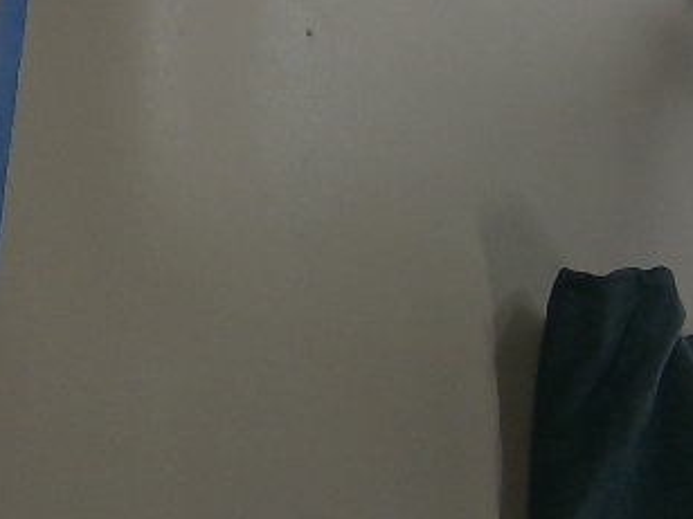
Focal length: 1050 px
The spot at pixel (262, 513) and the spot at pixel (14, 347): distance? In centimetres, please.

~10.1 cm

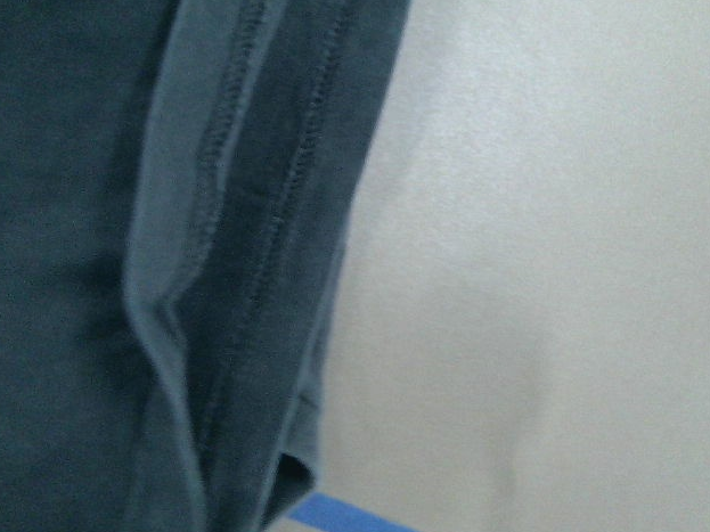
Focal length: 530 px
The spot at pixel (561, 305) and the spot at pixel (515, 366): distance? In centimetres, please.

~2.7 cm

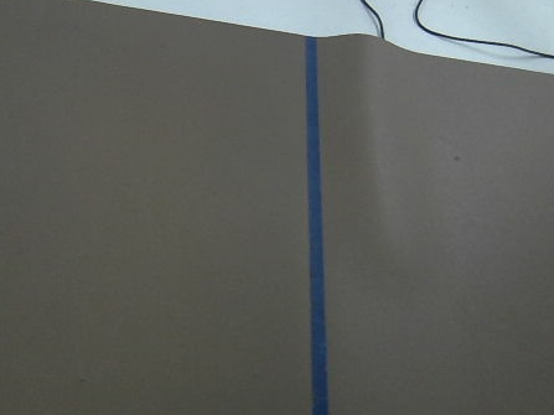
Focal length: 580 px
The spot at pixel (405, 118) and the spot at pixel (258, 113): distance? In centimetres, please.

~12.5 cm

